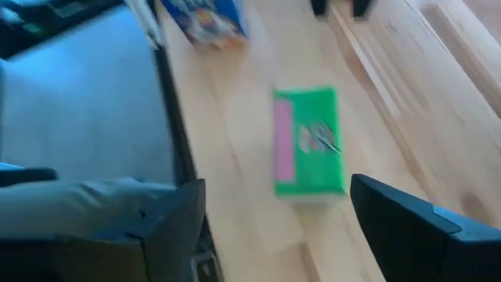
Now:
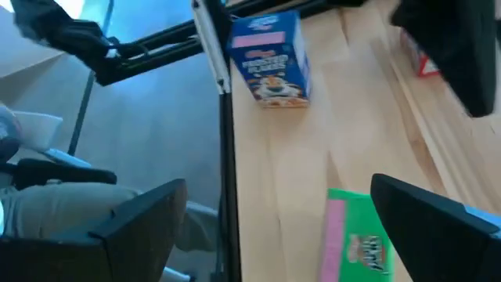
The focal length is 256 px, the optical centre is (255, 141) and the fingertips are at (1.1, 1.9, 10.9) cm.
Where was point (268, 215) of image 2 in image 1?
[224, 157]
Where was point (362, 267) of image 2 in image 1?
[316, 155]
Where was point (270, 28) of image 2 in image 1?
out of view
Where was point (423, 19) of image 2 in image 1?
out of view
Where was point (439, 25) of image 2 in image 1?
out of view
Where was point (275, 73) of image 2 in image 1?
[204, 4]
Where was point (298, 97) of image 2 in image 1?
[235, 34]
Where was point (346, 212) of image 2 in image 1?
[293, 110]
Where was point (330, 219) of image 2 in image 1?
[279, 119]
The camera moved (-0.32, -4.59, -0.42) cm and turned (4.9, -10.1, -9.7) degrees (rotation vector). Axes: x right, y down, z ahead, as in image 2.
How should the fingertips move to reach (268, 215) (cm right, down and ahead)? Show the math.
Same point in image 1: (224, 157)
Lens distortion: small
Without the rotation = (224, 157) rotated by (-4.9, 10.1, 9.7) degrees = (265, 177)
Shift in y = 177 - 215 = -38 px
Pixels from centre = 177 - 141 = 36 px
Depth = (focal length · move down - pixels from centre · move ahead) / shift = (256 · (-4.59) - 36 · (-0.42)) / (-38) = (-1175.04 - (-15.12)) / (-38) = -1159.92 / (-38) = 30.5 cm
Right of the camera = (x - centre x) · depth / focal length = (268 - 255) · 30.5 / 256 = 1.5 cm
Down from the camera = (y - centre y) · depth / focal length = (215 - 141) · 30.5 / 256 = 8.8 cm
Offset = (right, down, depth) - fingertips = (1.5, 8.8, 30.5) - (1.1, 1.9, 10.9) = (0.4, 6.9, 19.6) cm
If I closed now, would that point be between the fingertips? no
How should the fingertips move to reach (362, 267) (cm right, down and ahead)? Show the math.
Same point in image 1: (316, 155)
Lens distortion: small
Without the rotation = (316, 155) rotated by (-4.9, 10.1, 9.7) degrees = (362, 193)
Shift in y = 193 - 267 = -74 px
Pixels from centre = 193 - 141 = 52 px
Depth = (focal length · move down - pixels from centre · move ahead) / shift = (256 · (-4.59) - 52 · (-0.42)) / (-74) = (-1175.04 - (-21.84)) / (-74) = -1153.2 / (-74) = 15.6 cm
Right of the camera = (x - centre x) · depth / focal length = (362 - 255) · 15.6 / 256 = 6.5 cm
Down from the camera = (y - centre y) · depth / focal length = (267 - 141) · 15.6 / 256 = 7.7 cm
Offset = (right, down, depth) - fingertips = (6.5, 7.7, 15.6) - (1.1, 1.9, 10.9) = (5.4, 5.8, 4.7) cm
If I closed now, would that point be between the fingertips? no
